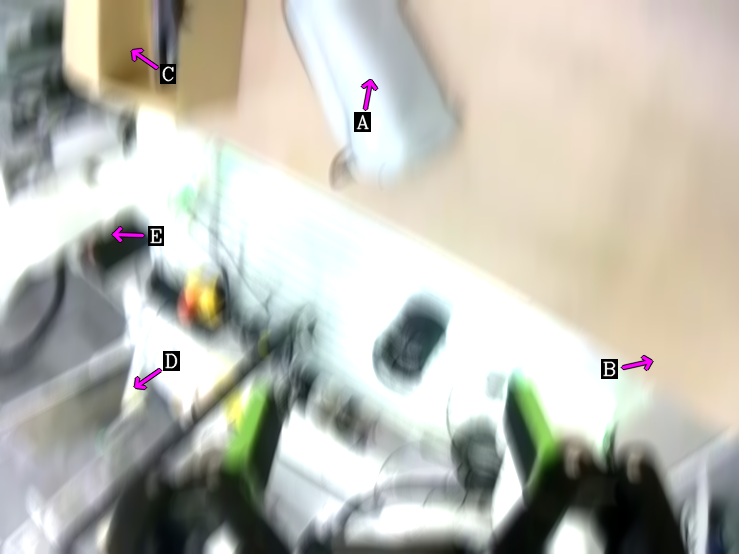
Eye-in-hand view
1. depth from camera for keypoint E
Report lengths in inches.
About 71.6 in
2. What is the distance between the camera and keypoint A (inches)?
About 10.3 in
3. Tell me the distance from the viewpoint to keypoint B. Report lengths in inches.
About 13.3 in
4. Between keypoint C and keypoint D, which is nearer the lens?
Keypoint C
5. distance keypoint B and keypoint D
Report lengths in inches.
About 45.6 in
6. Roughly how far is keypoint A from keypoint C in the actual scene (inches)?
About 15.1 in
